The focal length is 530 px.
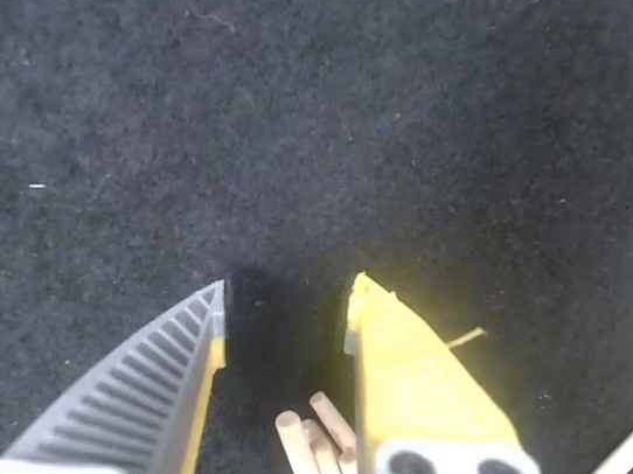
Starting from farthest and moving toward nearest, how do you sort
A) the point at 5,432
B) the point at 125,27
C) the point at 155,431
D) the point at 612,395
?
the point at 612,395 → the point at 5,432 → the point at 125,27 → the point at 155,431

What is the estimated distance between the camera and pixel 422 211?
125 mm

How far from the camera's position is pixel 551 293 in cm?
13.7

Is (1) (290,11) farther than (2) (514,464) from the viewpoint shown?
Yes

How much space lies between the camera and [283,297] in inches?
4.95

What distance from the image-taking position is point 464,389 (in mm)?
101

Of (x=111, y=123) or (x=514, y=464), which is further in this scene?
(x=111, y=123)

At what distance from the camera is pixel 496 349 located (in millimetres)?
139

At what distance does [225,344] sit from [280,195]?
3.5 cm

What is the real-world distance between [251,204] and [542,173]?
68 mm

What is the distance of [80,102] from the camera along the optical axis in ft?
0.347

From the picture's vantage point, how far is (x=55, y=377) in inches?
4.85

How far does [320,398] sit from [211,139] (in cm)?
6.9

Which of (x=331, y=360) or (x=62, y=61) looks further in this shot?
(x=331, y=360)

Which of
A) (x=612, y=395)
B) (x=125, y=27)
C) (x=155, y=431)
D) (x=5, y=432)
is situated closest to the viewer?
(x=155, y=431)

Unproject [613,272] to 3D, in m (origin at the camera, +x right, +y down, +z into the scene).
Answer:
(0.074, 0.009, 0.138)

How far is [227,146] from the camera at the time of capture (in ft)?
0.371

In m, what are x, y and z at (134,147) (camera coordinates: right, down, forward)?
(-0.038, -0.019, 0.110)

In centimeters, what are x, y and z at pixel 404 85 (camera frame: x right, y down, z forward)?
(1.9, -3.3, 11.5)

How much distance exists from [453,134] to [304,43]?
3.9cm

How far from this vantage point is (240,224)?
0.390 ft

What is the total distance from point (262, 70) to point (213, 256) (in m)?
0.042

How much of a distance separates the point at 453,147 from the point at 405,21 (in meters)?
0.029
